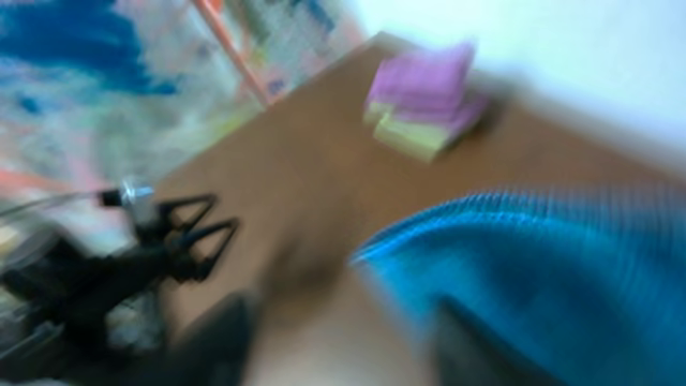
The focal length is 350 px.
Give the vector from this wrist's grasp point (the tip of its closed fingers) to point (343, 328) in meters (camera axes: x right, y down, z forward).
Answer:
(0.005, 0.150, 0.374)

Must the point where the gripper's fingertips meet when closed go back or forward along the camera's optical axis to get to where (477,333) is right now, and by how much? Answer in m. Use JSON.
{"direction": "back", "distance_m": 0.025}

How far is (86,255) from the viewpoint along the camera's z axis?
380mm

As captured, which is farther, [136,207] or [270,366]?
[270,366]

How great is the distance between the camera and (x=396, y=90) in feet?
1.875

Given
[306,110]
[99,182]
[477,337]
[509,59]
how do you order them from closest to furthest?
[477,337] < [509,59] < [306,110] < [99,182]

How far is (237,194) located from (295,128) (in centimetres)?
21.3

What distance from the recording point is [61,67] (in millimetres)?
959

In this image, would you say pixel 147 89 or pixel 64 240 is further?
pixel 147 89

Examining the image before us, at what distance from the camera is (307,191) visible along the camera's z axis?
678 mm

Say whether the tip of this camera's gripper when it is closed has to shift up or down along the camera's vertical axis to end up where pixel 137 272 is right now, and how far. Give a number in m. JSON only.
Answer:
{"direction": "down", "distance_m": 0.060}

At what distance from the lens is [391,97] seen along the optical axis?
1.855 feet

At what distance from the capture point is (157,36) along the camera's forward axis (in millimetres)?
1028

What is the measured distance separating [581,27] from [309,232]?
0.516 meters

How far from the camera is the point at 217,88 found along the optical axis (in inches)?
46.08

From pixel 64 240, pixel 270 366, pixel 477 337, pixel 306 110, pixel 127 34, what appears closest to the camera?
pixel 477 337

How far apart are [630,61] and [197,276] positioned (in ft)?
2.048

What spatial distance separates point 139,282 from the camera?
0.403 meters

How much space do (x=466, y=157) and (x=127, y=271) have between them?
0.515 metres

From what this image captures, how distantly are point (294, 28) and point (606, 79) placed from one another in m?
0.919

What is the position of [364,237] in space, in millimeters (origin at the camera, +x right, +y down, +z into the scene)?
(40, 73, 554)

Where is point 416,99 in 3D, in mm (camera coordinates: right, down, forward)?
(120, -145, 545)

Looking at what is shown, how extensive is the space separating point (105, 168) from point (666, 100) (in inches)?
53.80

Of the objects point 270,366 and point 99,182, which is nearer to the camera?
point 270,366

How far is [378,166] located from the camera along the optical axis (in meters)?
0.644

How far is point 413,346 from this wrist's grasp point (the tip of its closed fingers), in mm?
370

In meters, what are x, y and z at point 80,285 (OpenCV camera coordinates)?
(-0.280, 0.102, 0.372)
